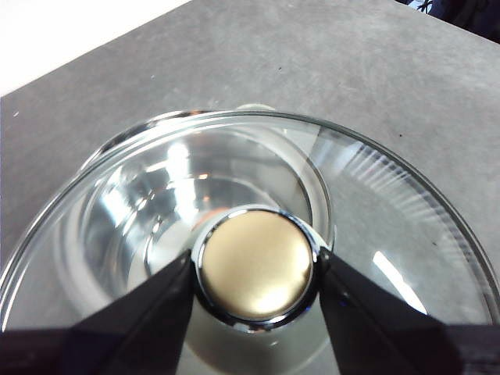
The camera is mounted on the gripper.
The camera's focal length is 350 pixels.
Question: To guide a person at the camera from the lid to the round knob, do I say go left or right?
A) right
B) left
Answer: B

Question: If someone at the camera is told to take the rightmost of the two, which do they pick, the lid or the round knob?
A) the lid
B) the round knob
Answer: A

